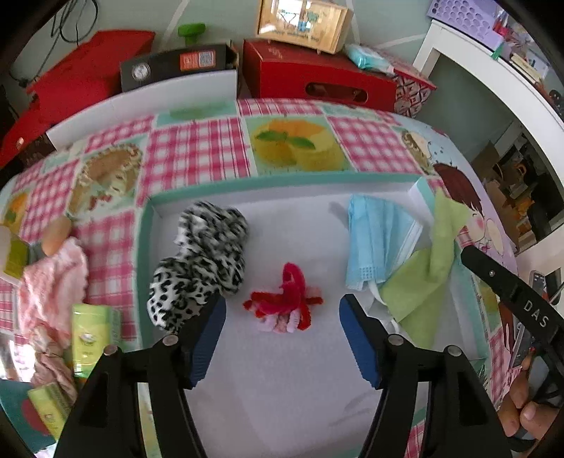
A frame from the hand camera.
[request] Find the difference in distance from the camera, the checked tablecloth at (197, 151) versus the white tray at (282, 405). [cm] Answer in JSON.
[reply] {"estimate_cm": 9.0}
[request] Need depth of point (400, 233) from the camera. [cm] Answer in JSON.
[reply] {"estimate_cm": 18.0}
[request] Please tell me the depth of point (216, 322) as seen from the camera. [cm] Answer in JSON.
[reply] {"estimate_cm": 9.3}
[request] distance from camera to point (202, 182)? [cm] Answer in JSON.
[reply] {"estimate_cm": 20.0}
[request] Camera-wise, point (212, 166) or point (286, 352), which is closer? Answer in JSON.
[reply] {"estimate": "point (286, 352)"}
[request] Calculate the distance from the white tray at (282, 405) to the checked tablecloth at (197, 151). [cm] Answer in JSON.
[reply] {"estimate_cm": 25.9}
